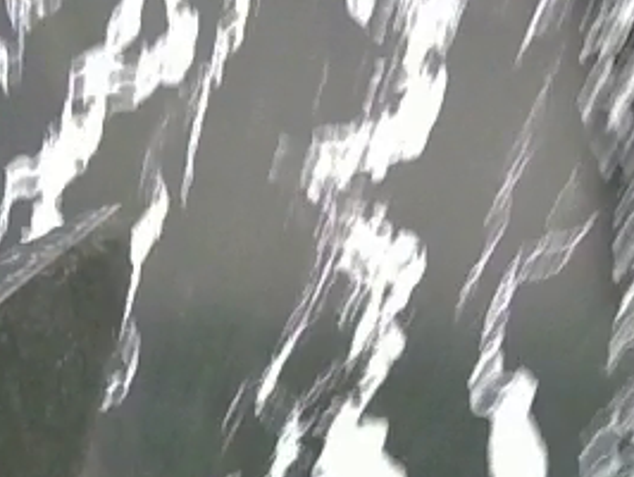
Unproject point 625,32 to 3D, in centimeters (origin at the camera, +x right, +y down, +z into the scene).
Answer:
(14.5, -9.6, 41.8)

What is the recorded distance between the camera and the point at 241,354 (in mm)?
348

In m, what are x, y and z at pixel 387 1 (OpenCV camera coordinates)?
(0.033, -0.111, 0.424)

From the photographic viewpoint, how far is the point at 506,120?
15.56 inches

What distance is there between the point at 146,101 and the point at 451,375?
6.70 inches

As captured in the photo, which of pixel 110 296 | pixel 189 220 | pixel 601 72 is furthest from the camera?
pixel 601 72

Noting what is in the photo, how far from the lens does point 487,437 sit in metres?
0.335

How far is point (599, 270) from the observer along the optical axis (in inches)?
14.33

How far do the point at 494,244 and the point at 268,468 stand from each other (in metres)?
0.121

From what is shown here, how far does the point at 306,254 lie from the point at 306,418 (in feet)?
0.207

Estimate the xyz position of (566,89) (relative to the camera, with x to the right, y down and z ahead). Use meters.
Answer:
(0.111, -0.066, 0.403)

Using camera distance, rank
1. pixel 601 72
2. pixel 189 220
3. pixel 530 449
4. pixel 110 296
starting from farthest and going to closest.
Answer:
pixel 601 72 > pixel 189 220 > pixel 530 449 > pixel 110 296

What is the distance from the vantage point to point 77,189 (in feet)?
1.238

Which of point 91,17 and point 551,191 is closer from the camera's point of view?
point 551,191

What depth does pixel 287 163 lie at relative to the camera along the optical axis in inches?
15.11

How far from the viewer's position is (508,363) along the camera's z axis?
0.347 metres

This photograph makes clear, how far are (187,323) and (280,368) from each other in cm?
3.8

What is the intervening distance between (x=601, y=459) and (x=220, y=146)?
0.190 metres

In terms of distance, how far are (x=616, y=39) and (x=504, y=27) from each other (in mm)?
53

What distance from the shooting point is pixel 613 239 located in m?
0.371

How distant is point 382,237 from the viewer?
1.214 feet

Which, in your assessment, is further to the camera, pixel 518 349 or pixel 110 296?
pixel 518 349
